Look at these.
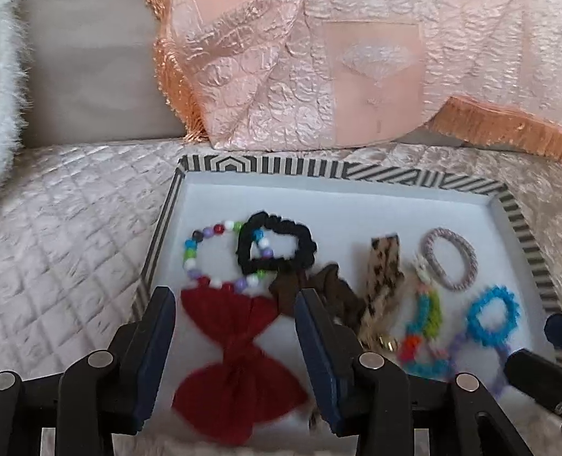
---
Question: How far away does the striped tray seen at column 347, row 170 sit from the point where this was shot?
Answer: 0.294 m.

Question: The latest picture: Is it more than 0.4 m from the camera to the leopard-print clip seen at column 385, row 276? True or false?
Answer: False.

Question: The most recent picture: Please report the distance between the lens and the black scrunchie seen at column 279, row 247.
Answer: 0.269 m.

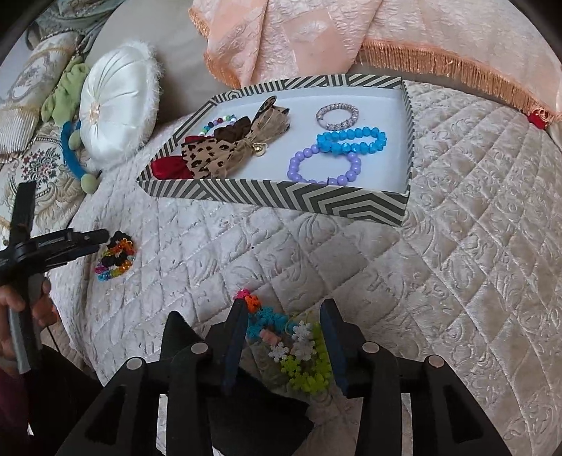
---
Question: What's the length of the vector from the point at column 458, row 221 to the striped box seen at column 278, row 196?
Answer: 0.149 m.

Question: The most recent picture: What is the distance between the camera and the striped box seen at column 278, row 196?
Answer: 0.177 m.

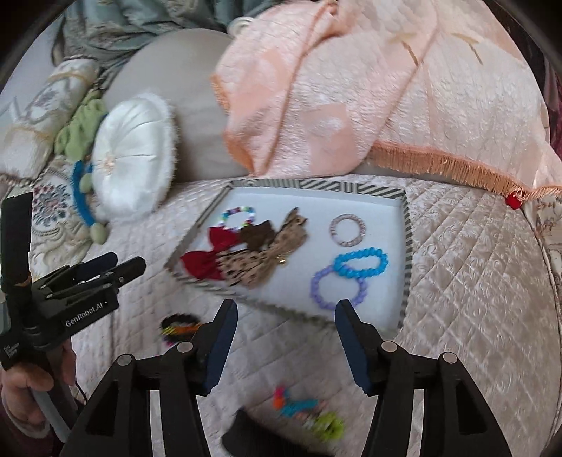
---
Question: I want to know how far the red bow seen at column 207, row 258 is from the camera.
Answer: 0.300 m.

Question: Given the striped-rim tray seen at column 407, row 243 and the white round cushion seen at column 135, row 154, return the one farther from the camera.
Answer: The white round cushion.

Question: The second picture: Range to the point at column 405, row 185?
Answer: 0.150 m.

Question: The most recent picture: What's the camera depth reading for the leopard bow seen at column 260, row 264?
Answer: 0.277 m.

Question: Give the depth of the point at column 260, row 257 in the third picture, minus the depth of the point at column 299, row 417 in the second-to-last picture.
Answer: 0.201 m.

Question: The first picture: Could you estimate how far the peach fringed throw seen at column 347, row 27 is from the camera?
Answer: 0.285 m.

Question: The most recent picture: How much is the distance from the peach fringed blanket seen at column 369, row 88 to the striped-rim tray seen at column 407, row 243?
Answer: 0.266 m.

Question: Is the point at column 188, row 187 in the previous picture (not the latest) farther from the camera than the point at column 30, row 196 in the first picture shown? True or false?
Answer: False.

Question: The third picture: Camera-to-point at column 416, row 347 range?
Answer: 0.185 m.

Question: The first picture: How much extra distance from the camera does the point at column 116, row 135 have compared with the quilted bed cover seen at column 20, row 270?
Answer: 0.152 m.

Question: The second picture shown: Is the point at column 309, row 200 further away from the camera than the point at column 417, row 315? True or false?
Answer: True.

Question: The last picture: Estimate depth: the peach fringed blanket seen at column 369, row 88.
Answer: 0.271 m.

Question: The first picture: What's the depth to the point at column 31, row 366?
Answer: 0.185 m.

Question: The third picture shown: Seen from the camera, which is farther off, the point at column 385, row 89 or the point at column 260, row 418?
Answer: The point at column 385, row 89.

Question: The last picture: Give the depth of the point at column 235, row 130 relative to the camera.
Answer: 0.390 m.

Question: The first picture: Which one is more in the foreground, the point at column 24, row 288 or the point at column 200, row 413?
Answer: The point at column 200, row 413.

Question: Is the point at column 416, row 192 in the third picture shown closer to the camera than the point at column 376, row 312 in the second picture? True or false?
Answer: False.

